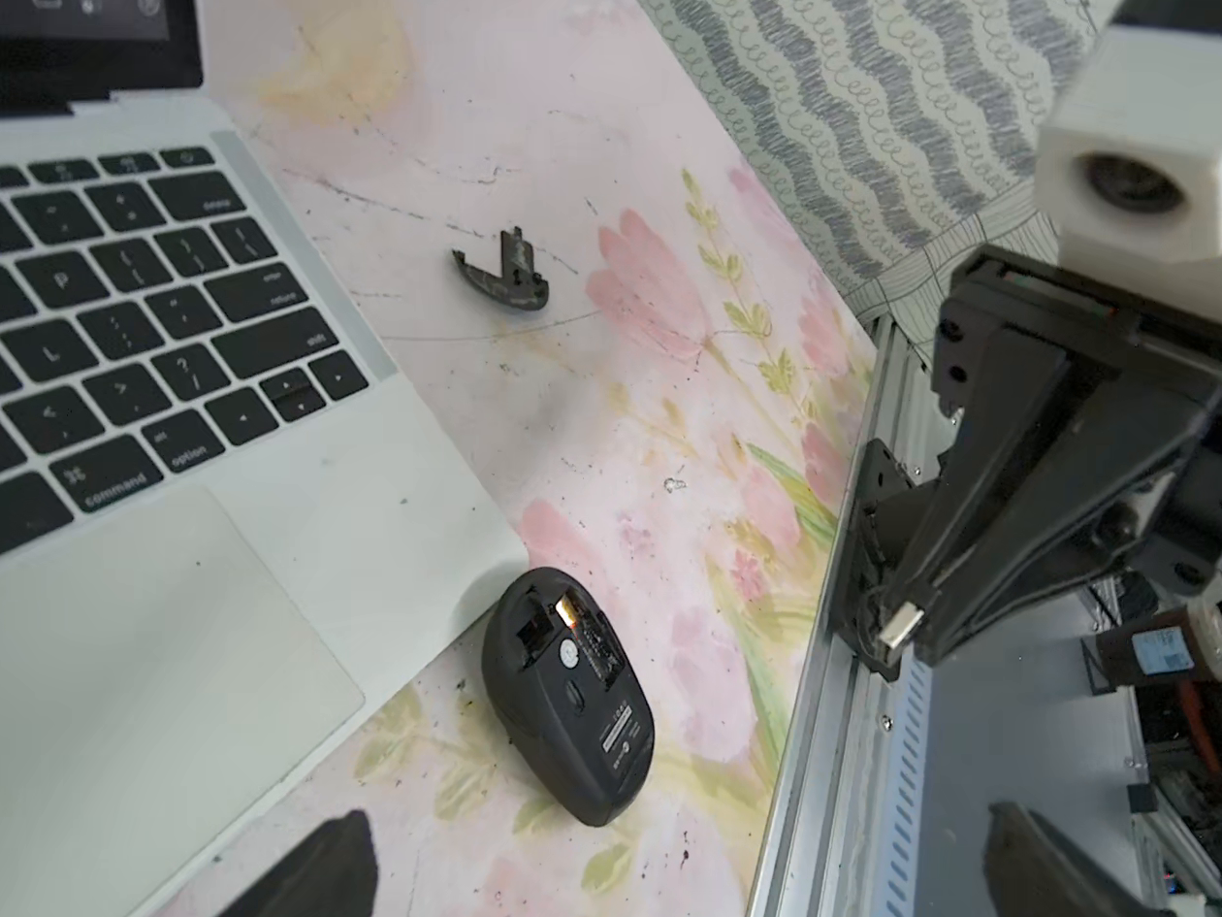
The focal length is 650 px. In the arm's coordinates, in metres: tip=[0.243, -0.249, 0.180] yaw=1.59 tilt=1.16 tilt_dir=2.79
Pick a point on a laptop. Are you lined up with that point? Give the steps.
Laptop: at (65, 673)
Where the gripper would land if it went straight down: (347, 889)
Error right in the image: about -0.084 m
Error up in the image: about 0.045 m
Image right, in the arm's axes = (cos(yaw), sin(yaw)) = (cos(1.59), sin(1.59)) = (-0.019, 1.000)
Image up, in the arm's axes = (-sin(yaw), cos(yaw)) = (-1.000, -0.019)
Move = error right * image right + error up * image up = -0.084 * (-0.019, 1.000) + 0.045 * (-1.000, -0.019) = (-0.043, -0.085) m
New position = tip + move = (0.243, -0.249) + (-0.043, -0.085) = (0.200, -0.334) m
Distance to move = sqrt((-0.043)^2 + (-0.085)^2) = 0.095 m
Lined up (within 0.02 m)? 0.095 >= 0.02, so no
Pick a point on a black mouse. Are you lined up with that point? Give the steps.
Black mouse: at (568, 714)
Where the gripper would land if it went straight down: (347, 889)
Error right in the image: about 0.058 m
Error up in the image: about 0.053 m
Image right, in the arm's axes = (cos(yaw), sin(yaw)) = (cos(1.59), sin(1.59)) = (-0.019, 1.000)
Image up, in the arm's axes = (-sin(yaw), cos(yaw)) = (-1.000, -0.019)
Move = error right * image right + error up * image up = 0.058 * (-0.019, 1.000) + 0.053 * (-1.000, -0.019) = (-0.054, 0.057) m
New position = tip + move = (0.243, -0.249) + (-0.054, 0.057) = (0.189, -0.192) m
Distance to move = sqrt((-0.054)^2 + 0.057^2) = 0.079 m
Lined up (within 0.02 m)? 0.079 >= 0.02, so no
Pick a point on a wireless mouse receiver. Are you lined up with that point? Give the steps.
Wireless mouse receiver: at (901, 623)
Where the gripper would land if it went straight down: (347, 889)
Error right in the image: about 0.077 m
Error up in the image: about 0.053 m
Image right, in the arm's axes = (cos(yaw), sin(yaw)) = (cos(1.59), sin(1.59)) = (-0.019, 1.000)
Image up, in the arm's axes = (-sin(yaw), cos(yaw)) = (-1.000, -0.019)
Move = error right * image right + error up * image up = 0.077 * (-0.019, 1.000) + 0.053 * (-1.000, -0.019) = (-0.054, 0.076) m
New position = tip + move = (0.243, -0.249) + (-0.054, 0.076) = (0.189, -0.173) m
Distance to move = sqrt((-0.054)^2 + 0.076^2) = 0.093 m
Lined up (within 0.02 m)? 0.093 >= 0.02, so no
